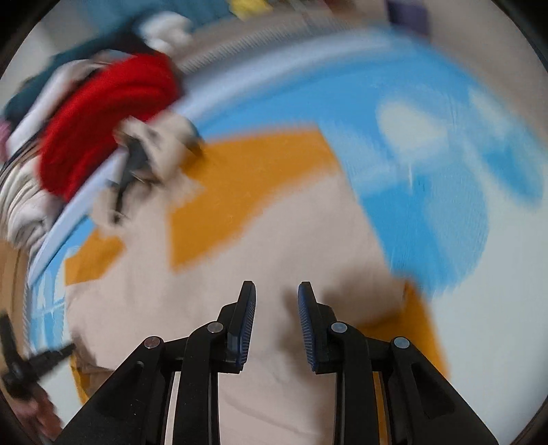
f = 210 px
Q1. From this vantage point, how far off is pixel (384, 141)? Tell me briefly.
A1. Estimated at 254 millimetres.

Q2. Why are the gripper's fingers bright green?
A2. They aren't green; they're black.

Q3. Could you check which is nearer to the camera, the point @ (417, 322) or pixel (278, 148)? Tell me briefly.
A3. The point @ (417, 322) is nearer.

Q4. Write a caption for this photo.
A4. A black robot gripper hovers over a garment laid out on a patterned surface, with other clothes piled nearby.

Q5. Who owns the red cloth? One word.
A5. Unknown

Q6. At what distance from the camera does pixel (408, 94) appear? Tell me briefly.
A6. It's roughly 287 millimetres from the lens.

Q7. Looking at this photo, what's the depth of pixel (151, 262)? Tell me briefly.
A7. Looks like 261 millimetres.

